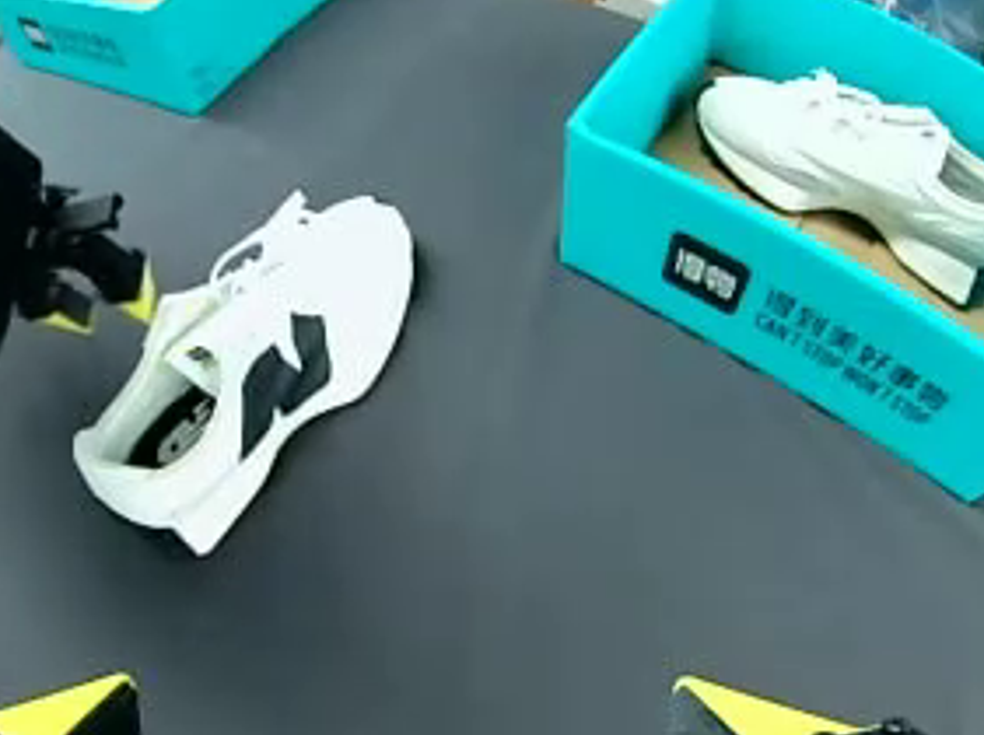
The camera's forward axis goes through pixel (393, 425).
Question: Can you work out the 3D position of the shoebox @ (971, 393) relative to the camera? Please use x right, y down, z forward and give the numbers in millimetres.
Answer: [339, -18, 348]

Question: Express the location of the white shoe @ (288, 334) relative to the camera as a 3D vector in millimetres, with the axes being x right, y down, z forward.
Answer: [-77, -58, 468]

